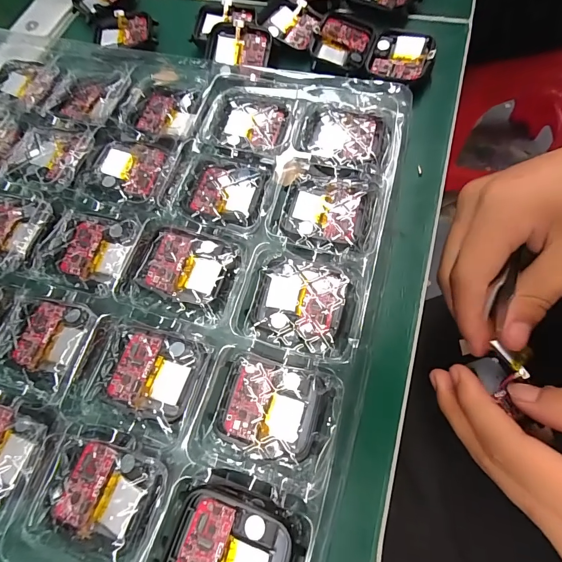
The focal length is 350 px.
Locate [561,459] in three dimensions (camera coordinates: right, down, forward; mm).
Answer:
(115, 73, 143)

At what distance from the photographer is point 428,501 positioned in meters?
0.202

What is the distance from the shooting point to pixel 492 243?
0.169 meters

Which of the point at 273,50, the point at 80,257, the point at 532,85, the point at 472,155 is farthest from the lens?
the point at 472,155

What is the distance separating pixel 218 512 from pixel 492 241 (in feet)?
0.551

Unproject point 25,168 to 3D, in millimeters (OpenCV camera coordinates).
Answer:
(-146, -64, 199)

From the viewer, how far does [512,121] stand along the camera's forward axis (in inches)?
42.02

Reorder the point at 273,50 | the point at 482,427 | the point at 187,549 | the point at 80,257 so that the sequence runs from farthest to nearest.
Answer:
1. the point at 273,50
2. the point at 80,257
3. the point at 482,427
4. the point at 187,549

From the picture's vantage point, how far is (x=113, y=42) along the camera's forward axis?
0.253 m

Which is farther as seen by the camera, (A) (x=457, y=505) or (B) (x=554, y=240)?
(A) (x=457, y=505)

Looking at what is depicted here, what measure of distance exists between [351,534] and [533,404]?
114mm

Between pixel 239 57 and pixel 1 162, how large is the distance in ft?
0.520

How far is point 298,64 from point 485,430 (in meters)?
0.237

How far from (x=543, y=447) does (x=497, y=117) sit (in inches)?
48.39

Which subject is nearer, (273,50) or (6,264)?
(6,264)

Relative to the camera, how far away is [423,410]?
228 mm

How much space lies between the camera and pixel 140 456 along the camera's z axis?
14.2 centimetres

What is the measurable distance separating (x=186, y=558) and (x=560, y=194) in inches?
8.62

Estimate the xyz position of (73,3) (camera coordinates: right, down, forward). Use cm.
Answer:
(-16.1, -21.5, 27.1)

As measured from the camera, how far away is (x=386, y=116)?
0.193 meters

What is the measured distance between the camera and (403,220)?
7.38 inches

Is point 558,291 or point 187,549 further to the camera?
point 558,291

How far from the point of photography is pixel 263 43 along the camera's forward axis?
226 mm
